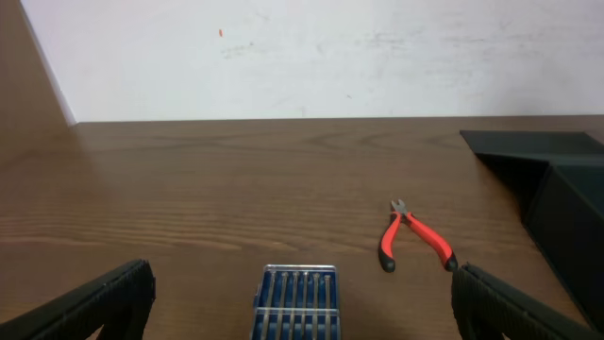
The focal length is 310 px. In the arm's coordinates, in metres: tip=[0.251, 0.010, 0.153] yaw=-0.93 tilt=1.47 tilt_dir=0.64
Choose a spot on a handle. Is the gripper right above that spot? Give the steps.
Handle: pixel (384, 249)
Where the gripper would land: below the image
Offset right in the image ≈ 0.073 m
Offset up in the image ≈ 0.154 m
Image right, in the arm's axes = (cos(yaw), sin(yaw)) = (cos(-0.93), sin(-0.93)) = (0.598, -0.802)
Image up, in the arm's axes = (-sin(yaw), cos(yaw)) = (0.802, 0.598)
Move = offset right * image right + offset up * image up = 0.073 * (0.598, -0.802) + 0.154 * (0.802, 0.598) = (0.167, 0.034) m
New position = tip + move = (0.251, 0.010) + (0.167, 0.034) = (0.418, 0.044) m
Length of the move = sqrt(0.167^2 + 0.034^2) = 0.170 m
Lined up (within 0.02 m)? 0.170 >= 0.02, so no
